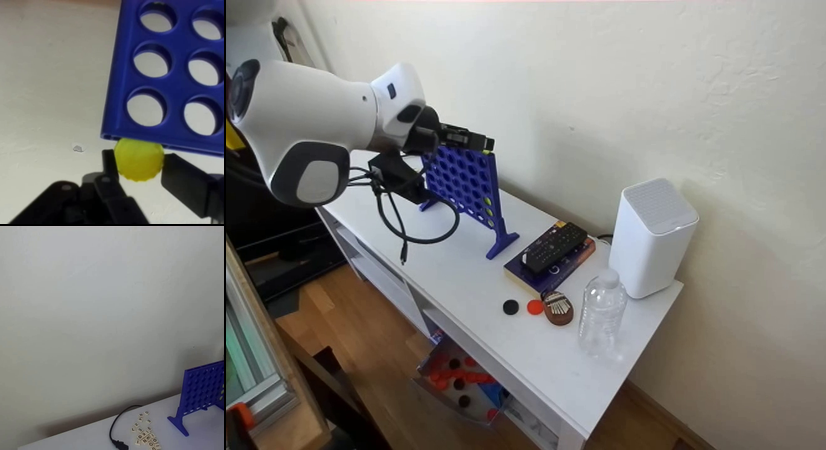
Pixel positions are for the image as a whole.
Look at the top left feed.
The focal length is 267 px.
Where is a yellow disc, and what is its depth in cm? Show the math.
Position in the image: (138, 156)
Endpoints: (115, 157), (163, 164)
Size in the image = √((163 - 115)² + (164 - 157)²) = 49 px
Actual size ≈ 2.9 cm
Distance from the camera = focal length · actual size / size in the image = 267 · 2.9 / 49 = 15.8 cm
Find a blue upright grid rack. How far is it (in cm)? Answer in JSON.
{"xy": [179, 87], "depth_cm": 16.7}
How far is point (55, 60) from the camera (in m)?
0.402
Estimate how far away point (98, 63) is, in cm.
40.3
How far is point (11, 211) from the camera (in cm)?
35.1
